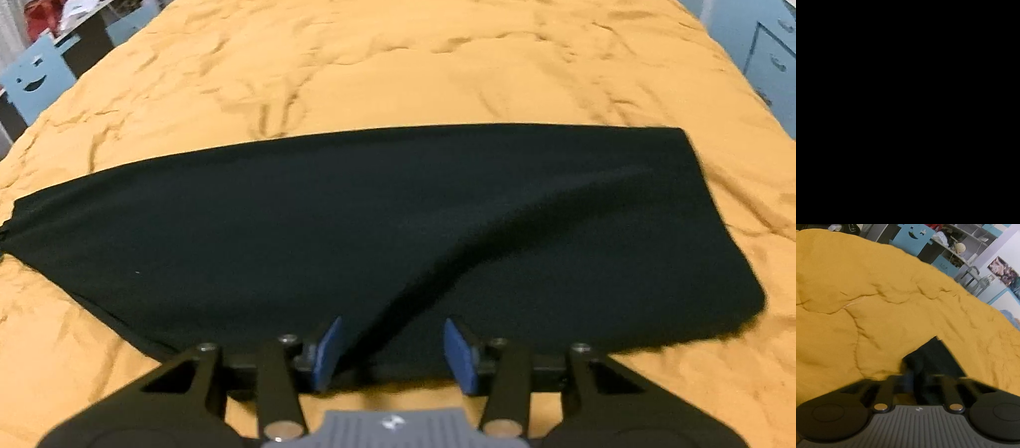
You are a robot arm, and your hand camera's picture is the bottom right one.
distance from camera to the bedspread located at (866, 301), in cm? 17.6 cm.
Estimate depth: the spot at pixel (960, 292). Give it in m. It's roughly 0.462 m from the lens.
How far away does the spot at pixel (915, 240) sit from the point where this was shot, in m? I'd say 1.288 m.
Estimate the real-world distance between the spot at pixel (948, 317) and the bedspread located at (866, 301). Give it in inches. I'd say 8.8 in.
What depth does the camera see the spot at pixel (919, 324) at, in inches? About 9.5 in from the camera.
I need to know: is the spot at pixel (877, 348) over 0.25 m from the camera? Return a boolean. false
